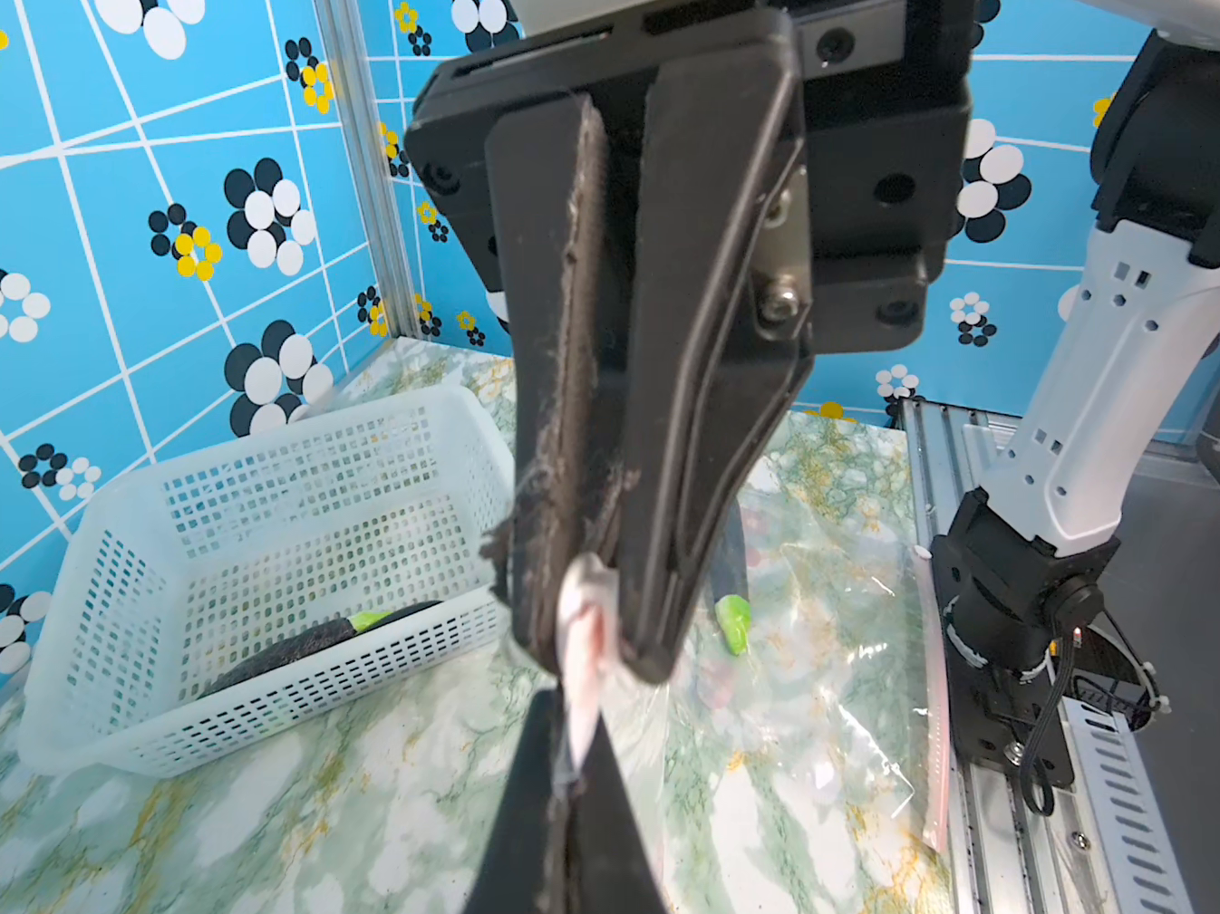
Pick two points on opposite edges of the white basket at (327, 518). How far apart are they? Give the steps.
Physical size ~ 25.3 cm
Opposite edges: (213, 447), (301, 717)
Size in the image = sqrt((301 - 213)**2 + (717 - 447)**2) = 284 px
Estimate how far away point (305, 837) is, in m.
0.418
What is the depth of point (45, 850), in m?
0.418
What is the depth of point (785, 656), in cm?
50.4
